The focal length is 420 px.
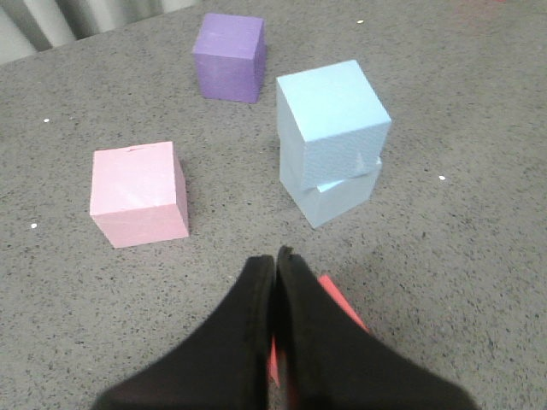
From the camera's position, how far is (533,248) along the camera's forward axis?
13.82 inches

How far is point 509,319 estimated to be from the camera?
0.32 meters

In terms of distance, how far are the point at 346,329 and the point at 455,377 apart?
27.2 centimetres

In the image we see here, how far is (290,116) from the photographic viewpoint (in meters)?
0.28

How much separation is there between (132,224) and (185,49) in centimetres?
24.9

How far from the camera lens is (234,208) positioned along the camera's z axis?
0.37 metres

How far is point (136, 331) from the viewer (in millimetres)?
319

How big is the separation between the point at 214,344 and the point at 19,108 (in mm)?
461

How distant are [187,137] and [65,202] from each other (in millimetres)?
125

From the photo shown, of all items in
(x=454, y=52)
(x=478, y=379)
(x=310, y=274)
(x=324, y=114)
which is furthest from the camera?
(x=454, y=52)

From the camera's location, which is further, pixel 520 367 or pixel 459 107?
pixel 459 107

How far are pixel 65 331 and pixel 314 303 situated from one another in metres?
0.30

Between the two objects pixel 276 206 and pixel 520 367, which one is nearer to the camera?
pixel 520 367

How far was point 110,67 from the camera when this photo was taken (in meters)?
0.47

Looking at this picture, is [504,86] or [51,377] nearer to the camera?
[51,377]

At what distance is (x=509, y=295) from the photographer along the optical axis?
0.33 metres

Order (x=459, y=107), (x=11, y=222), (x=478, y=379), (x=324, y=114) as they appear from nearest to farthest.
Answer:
(x=324, y=114), (x=478, y=379), (x=11, y=222), (x=459, y=107)

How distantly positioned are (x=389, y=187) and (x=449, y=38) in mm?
228

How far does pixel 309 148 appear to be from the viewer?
268mm

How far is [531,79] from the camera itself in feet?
1.49

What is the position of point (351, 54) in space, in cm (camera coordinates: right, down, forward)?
(8.8, -15.1, 48.1)

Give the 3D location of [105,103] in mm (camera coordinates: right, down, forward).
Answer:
(-178, -87, 444)

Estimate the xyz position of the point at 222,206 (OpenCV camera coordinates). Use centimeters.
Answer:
(-4.6, 1.8, 37.6)
